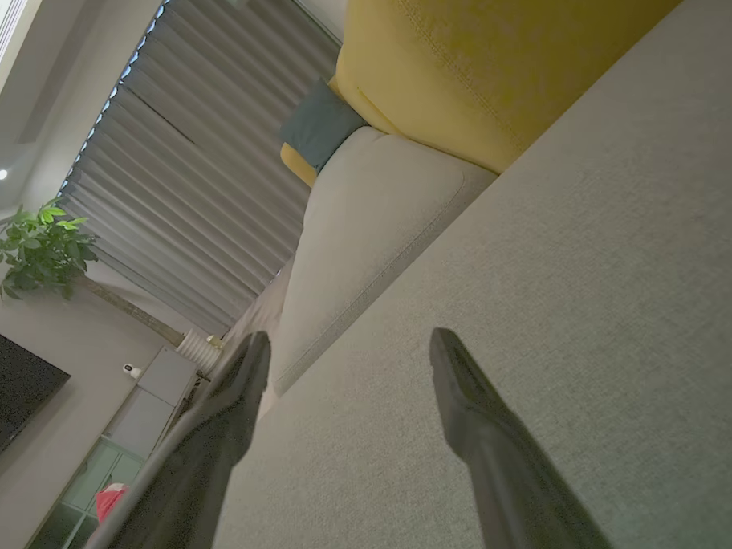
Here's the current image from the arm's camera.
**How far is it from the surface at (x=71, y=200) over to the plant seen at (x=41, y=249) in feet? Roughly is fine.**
approx. 3 feet

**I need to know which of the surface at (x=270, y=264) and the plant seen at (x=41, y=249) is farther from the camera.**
the surface at (x=270, y=264)

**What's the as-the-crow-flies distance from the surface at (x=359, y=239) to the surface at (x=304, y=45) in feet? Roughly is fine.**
approx. 11 feet

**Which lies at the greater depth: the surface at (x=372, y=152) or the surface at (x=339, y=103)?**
the surface at (x=339, y=103)

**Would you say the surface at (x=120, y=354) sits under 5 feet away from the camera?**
nope

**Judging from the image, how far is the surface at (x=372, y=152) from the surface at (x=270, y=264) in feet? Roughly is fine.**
approx. 9 feet

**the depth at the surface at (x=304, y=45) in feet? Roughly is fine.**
approx. 11 feet

